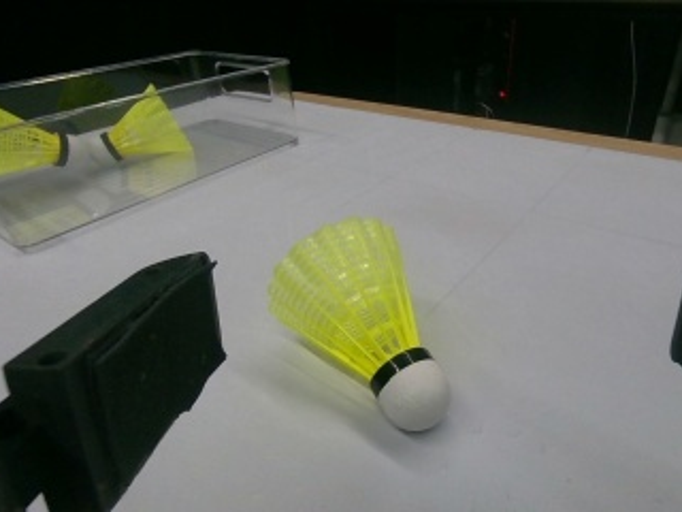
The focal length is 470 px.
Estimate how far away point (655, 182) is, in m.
0.357
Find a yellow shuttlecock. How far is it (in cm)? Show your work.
Pixel: (145, 133)
Edges: (114, 154), (171, 117)
Size in the image = √((171 - 114)² + (154 - 117)²) = 68 px
Physical size ≈ 4.7 cm
Distance = focal length · physical size / size in the image = 470 · 4.7 / 68 = 32.5 cm
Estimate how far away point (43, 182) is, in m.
0.291
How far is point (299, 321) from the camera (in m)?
0.188
